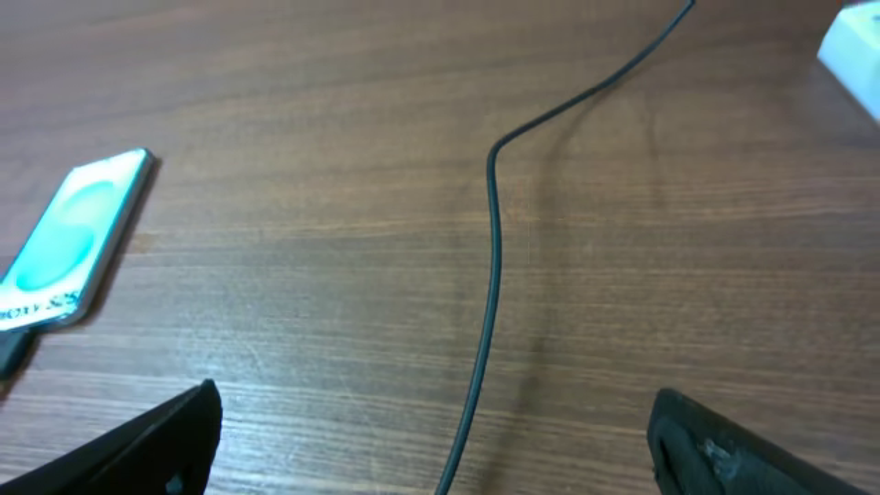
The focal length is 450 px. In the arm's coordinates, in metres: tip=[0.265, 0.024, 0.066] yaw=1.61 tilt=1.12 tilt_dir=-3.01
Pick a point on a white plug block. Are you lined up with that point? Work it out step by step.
White plug block: pixel (850, 46)
Spot straight below the gripper: (476, 485)
Error right in the image: about 0.200 m
Error up in the image: about 0.186 m
Image right, in the arm's axes = (cos(yaw), sin(yaw)) = (cos(1.61), sin(1.61)) = (-0.039, 0.999)
Image up, in the arm's axes = (-sin(yaw), cos(yaw)) = (-0.999, -0.039)
Move = error right * image right + error up * image up = 0.200 * (-0.039, 0.999) + 0.186 * (-0.999, -0.039) = (-0.194, 0.193) m
Target = tip + move = (0.265, 0.024) + (-0.194, 0.193) = (0.071, 0.217) m
Length of the move = sqrt((-0.194)^2 + 0.193^2) = 0.274 m
Lined up (within 0.02 m)? 0.274 >= 0.02, so no
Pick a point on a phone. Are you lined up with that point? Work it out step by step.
Phone: pixel (50, 282)
Spot straight below the gripper: (476, 485)
Error right in the image: about -0.239 m
Error up in the image: about 0.109 m
Image right, in the arm's axes = (cos(yaw), sin(yaw)) = (cos(1.61), sin(1.61)) = (-0.039, 0.999)
Image up, in the arm's axes = (-sin(yaw), cos(yaw)) = (-0.999, -0.039)
Move = error right * image right + error up * image up = -0.239 * (-0.039, 0.999) + 0.109 * (-0.999, -0.039) = (-0.100, -0.243) m
Target = tip + move = (0.265, 0.024) + (-0.100, -0.243) = (0.165, -0.219) m
Length of the move = sqrt((-0.100)^2 + (-0.243)^2) = 0.263 m
Lined up (within 0.02 m)? 0.263 >= 0.02, so no
